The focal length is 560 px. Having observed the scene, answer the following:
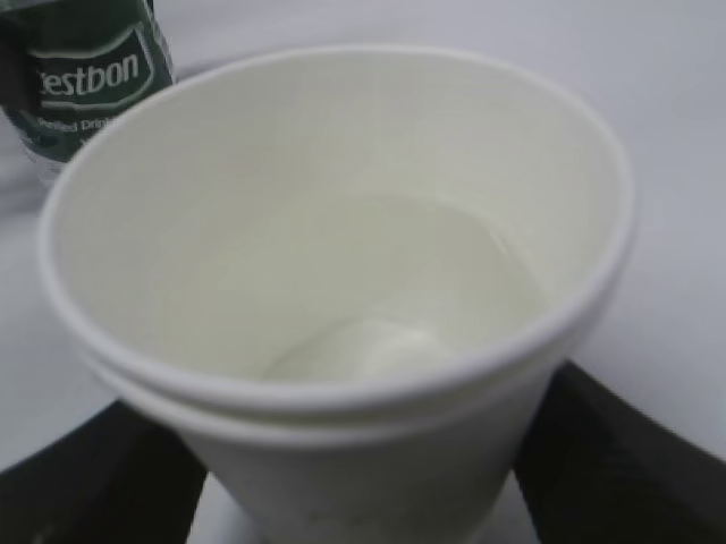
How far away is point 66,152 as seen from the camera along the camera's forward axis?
5.66 inches

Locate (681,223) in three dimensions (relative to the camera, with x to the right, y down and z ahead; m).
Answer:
(0.109, -0.010, 0.195)

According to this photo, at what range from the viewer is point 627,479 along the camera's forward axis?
0.232 feet

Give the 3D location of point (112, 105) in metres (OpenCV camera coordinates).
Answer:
(-0.062, -0.036, 0.138)

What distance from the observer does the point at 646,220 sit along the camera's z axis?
19.8cm

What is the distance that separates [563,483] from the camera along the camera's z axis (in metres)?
0.09

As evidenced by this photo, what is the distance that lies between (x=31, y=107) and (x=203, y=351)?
0.08 meters

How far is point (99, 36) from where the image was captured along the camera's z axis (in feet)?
0.42

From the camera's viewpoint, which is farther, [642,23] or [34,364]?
[642,23]

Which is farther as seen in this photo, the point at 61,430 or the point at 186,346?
the point at 61,430

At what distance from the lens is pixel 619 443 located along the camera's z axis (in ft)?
0.26

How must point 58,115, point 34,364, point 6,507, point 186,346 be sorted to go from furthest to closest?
point 34,364, point 58,115, point 186,346, point 6,507

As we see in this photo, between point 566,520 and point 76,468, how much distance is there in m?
0.07

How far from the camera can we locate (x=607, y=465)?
0.08 meters

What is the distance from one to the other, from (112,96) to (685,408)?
165 mm

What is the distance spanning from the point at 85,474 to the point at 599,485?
69mm

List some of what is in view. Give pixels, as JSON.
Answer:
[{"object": "little water", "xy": [374, 295]}]

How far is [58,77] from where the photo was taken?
131 mm
